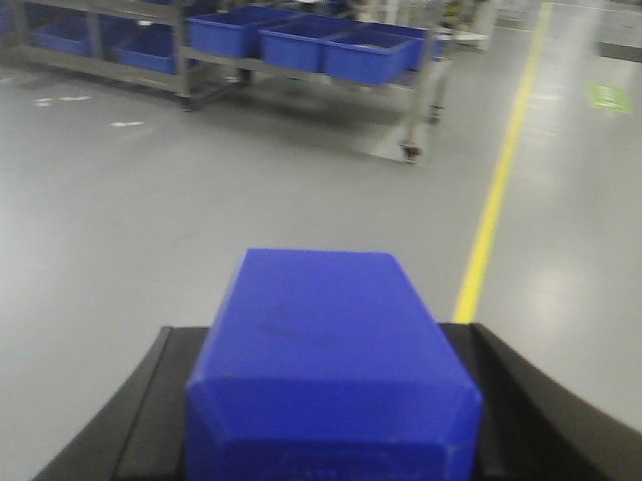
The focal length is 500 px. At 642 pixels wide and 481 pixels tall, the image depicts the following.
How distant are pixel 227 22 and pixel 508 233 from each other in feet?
6.435

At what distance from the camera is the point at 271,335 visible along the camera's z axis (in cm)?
8.6

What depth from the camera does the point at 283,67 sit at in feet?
8.237

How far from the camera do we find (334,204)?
2120mm

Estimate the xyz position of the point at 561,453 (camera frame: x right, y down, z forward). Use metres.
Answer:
(0.035, 0.033, 0.073)

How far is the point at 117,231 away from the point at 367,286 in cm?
194.9

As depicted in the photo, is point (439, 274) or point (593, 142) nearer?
point (439, 274)

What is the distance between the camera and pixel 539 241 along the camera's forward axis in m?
1.959

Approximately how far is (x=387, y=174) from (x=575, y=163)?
39.36 inches

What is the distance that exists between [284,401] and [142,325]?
153.6 centimetres

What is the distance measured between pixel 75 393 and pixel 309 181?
4.329 ft

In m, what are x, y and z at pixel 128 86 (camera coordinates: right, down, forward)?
(-1.254, -0.909, 3.276)

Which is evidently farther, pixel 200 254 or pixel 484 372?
pixel 200 254

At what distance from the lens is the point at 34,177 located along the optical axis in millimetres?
2209

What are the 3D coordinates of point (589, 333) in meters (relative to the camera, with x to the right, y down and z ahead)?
(0.824, 0.332, 1.542)

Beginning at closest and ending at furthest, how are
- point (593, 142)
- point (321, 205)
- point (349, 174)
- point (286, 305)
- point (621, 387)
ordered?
point (286, 305)
point (621, 387)
point (321, 205)
point (349, 174)
point (593, 142)

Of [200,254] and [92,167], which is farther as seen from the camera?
[92,167]

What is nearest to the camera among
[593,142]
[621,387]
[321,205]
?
[621,387]

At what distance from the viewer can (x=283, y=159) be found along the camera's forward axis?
8.096 ft

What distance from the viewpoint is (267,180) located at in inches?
89.85

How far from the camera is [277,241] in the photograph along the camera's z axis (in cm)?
188.7

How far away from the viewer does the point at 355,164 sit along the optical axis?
2.458m

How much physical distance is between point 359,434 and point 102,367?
4.789ft
